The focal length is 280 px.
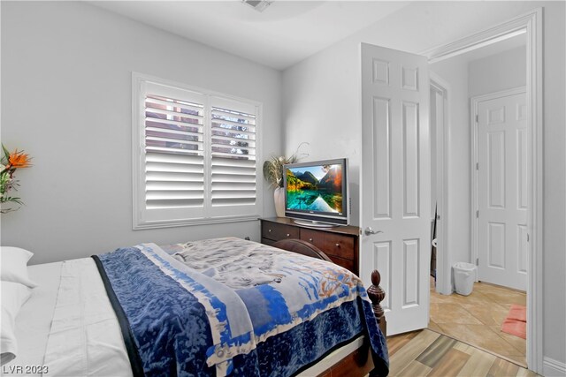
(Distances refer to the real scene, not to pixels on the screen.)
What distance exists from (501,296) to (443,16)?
3192 millimetres

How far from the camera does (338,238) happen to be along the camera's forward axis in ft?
8.61

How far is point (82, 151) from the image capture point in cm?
259

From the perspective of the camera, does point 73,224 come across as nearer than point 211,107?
Yes

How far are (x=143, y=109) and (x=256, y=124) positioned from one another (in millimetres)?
1453

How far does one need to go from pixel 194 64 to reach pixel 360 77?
2.04 meters

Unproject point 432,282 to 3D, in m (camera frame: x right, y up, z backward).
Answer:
(2.06, -1.30, -3.81)

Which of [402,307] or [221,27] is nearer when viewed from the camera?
[402,307]

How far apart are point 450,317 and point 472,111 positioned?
2731mm

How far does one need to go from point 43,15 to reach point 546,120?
4.10m

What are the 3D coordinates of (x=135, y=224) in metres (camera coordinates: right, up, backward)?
(-1.53, -0.38, -2.87)

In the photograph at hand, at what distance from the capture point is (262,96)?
3.93 m

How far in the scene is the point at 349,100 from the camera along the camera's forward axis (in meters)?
3.21

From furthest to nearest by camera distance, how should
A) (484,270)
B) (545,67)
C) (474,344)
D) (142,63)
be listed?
(484,270) > (142,63) > (474,344) > (545,67)

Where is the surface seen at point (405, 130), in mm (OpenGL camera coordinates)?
(1111, 529, -2496)

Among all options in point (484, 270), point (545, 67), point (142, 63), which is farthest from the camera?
point (484, 270)

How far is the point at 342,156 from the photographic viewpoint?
10.8 ft

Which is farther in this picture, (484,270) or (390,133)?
(484,270)

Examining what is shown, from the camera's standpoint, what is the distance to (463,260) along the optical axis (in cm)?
374

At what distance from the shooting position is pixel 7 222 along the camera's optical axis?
227 centimetres

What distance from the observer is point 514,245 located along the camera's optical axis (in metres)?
3.52

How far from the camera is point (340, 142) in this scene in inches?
131

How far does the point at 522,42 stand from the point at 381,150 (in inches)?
108
